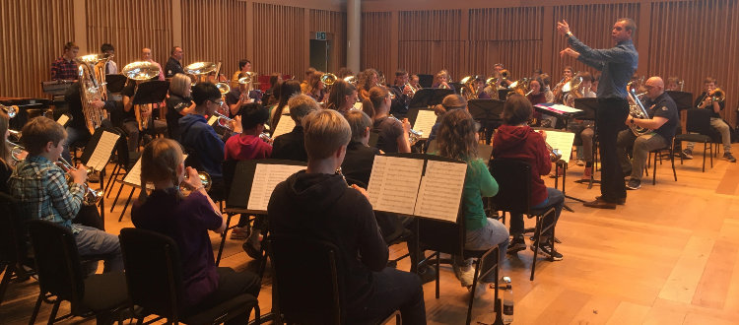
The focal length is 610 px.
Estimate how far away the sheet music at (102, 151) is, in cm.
429.7
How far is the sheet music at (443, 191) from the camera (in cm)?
294.3
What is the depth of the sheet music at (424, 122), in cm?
623.4
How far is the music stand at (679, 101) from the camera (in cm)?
846.9
